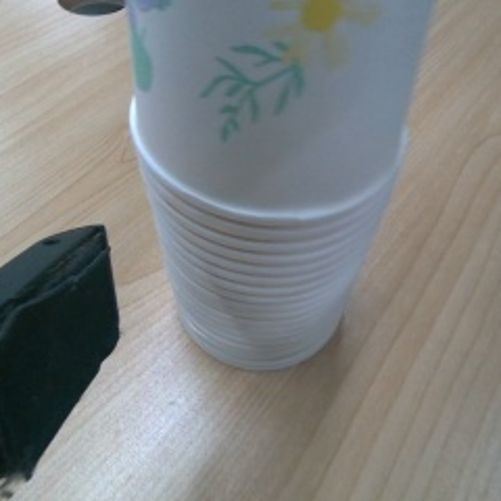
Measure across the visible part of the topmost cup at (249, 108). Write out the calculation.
Actual size ~ 5.9 cm
Edges: (136, 108), (406, 108)
Apparent size = 406 - 136 = 270 px
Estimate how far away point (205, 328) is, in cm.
16.1
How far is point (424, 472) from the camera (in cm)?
16.5
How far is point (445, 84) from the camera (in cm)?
30.3
